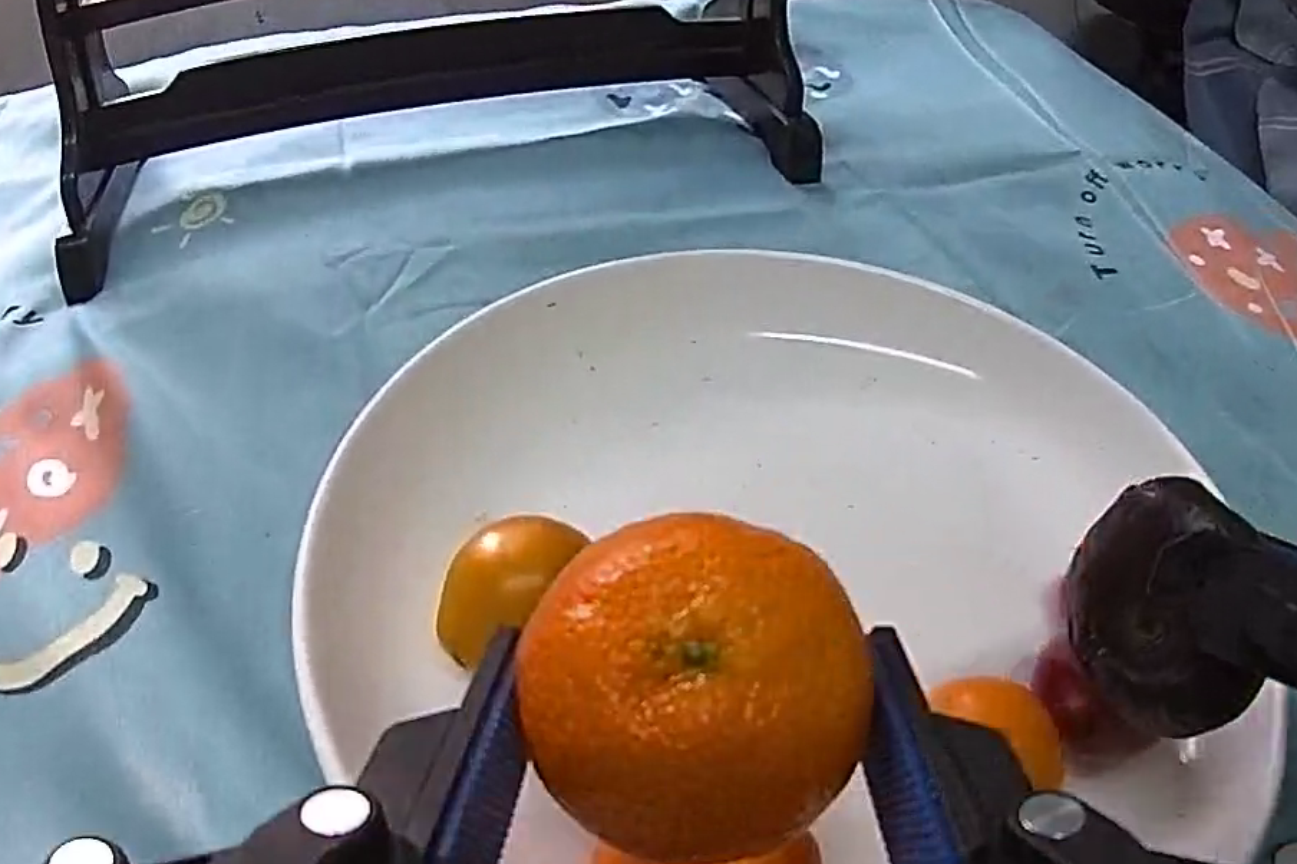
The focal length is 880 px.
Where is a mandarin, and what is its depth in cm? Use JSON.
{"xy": [693, 679], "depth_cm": 9.3}
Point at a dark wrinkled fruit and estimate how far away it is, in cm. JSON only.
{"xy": [1132, 583], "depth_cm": 13.6}
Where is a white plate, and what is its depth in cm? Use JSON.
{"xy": [877, 414], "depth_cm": 28.7}
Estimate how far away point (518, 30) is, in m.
0.393
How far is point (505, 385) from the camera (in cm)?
26.0
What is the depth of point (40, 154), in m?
0.399
